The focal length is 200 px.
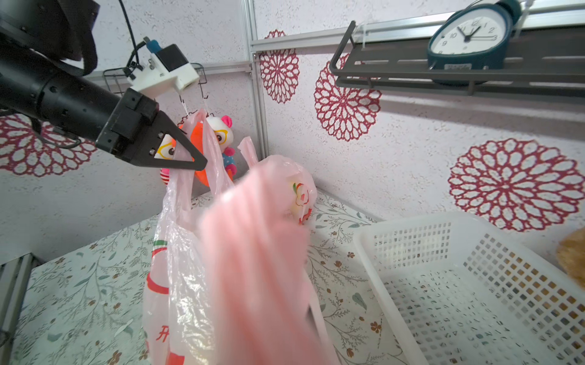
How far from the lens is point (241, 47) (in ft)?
2.37

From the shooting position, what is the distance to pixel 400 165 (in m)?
0.51

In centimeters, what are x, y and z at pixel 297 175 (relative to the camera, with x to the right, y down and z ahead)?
(1.9, -0.8, 51.9)

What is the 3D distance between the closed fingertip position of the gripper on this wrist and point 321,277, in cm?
36.9

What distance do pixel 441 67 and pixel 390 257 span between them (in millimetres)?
318

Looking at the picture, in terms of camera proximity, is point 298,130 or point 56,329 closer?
point 56,329

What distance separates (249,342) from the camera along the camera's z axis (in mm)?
80

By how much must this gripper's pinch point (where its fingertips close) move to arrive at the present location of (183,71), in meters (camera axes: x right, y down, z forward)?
(-0.137, -0.179, 0.166)

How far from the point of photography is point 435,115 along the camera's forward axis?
419 mm

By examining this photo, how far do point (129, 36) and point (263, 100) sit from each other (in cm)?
42.4

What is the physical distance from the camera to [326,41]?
0.50 m

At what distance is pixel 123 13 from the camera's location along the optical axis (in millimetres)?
506

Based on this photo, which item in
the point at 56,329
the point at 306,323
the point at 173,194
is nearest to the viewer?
the point at 306,323

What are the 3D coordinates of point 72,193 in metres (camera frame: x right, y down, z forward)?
(-0.586, 0.037, 0.549)

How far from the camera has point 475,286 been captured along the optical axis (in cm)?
38.8

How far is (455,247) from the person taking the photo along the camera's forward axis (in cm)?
42.0

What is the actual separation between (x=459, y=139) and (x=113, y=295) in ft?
2.49

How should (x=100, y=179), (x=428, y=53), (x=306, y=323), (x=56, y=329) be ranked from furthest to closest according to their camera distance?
1. (x=100, y=179)
2. (x=56, y=329)
3. (x=428, y=53)
4. (x=306, y=323)

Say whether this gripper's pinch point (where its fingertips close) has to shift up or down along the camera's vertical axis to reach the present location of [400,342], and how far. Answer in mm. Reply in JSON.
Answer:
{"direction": "down", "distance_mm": 129}

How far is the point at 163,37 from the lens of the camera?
57.2 centimetres

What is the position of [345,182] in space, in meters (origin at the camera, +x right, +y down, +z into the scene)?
(0.176, 0.012, 0.651)

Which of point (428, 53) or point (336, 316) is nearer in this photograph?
point (428, 53)

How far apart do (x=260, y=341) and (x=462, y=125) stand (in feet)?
1.61

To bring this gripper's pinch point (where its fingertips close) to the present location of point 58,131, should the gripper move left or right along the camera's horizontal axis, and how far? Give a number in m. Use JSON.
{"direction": "left", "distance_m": 0.246}

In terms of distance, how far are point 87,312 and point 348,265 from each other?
527 millimetres

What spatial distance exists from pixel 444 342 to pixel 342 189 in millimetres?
412

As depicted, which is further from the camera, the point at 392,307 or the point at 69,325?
the point at 69,325
